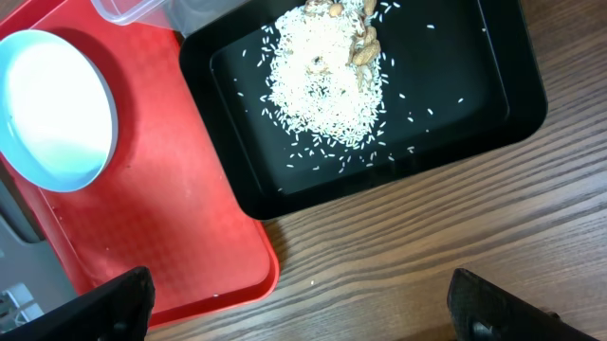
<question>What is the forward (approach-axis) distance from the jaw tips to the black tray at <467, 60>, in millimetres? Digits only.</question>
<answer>209</answer>
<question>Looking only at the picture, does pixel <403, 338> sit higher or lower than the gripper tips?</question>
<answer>lower</answer>
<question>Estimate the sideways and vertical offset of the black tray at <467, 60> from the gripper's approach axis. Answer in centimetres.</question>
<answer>14.2 to the right; 4.8 up</answer>
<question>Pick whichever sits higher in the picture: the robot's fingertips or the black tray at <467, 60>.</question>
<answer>the black tray at <467, 60></answer>
